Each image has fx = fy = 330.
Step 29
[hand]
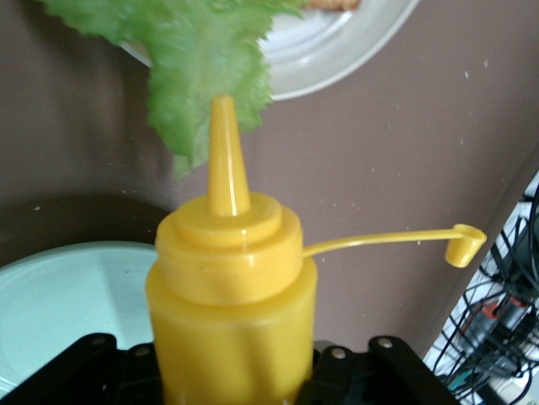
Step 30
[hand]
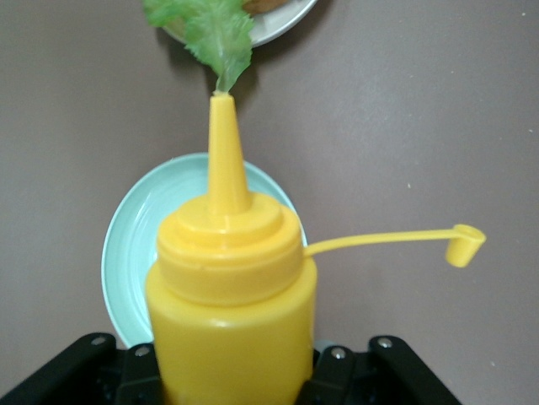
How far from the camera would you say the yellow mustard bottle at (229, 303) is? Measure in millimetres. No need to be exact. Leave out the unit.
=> 75
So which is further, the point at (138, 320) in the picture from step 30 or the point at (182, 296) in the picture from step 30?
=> point at (138, 320) in the picture from step 30
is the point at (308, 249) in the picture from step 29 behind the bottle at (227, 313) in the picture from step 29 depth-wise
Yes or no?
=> yes
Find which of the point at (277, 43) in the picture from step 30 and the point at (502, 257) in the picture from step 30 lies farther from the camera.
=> point at (277, 43) in the picture from step 30
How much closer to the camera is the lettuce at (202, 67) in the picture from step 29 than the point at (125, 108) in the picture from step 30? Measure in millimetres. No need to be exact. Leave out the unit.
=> 212
